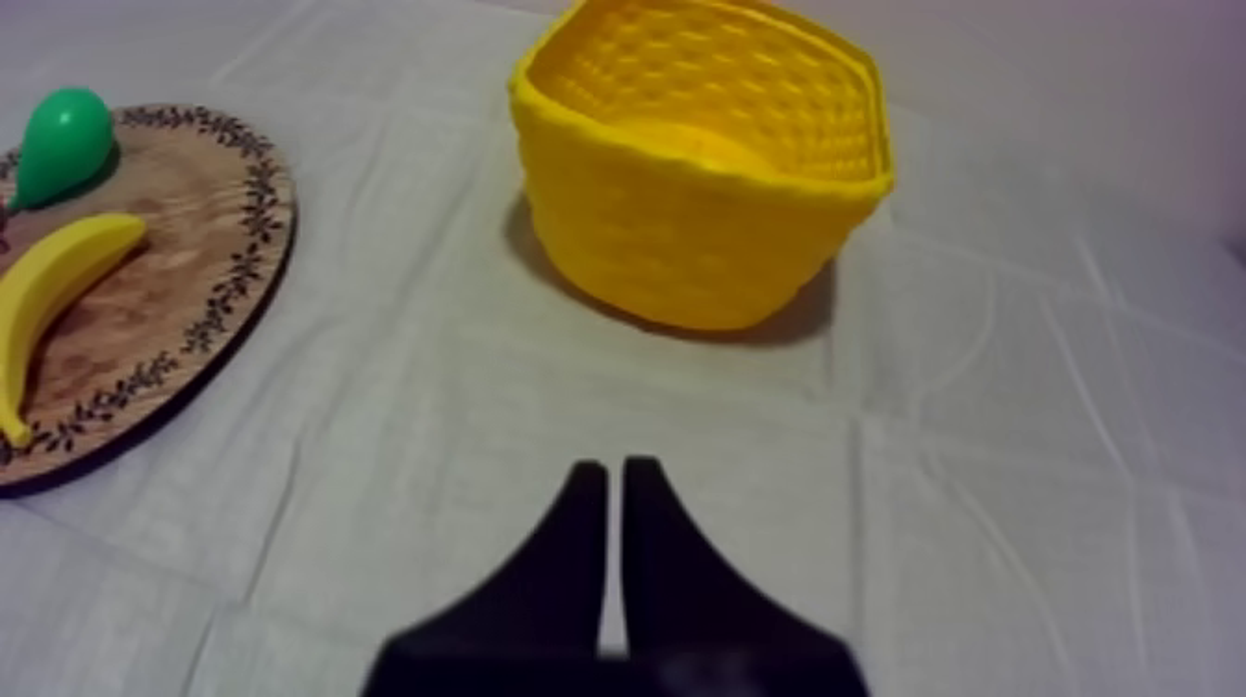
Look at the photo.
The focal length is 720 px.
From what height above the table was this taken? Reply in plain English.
The camera is at 262 millimetres.
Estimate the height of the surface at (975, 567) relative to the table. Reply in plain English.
It's 0 millimetres up.
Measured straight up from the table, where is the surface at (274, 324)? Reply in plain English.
Its height is 0 millimetres.
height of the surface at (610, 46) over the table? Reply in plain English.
It's 64 millimetres up.
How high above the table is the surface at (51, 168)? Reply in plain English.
It's 28 millimetres up.
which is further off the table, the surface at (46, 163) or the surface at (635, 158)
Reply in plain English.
The surface at (635, 158) is higher.
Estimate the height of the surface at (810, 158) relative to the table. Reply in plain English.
Its height is 32 millimetres.
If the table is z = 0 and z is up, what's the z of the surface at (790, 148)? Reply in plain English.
Its height is 24 millimetres.
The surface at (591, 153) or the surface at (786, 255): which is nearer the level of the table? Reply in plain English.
The surface at (786, 255) is lower.
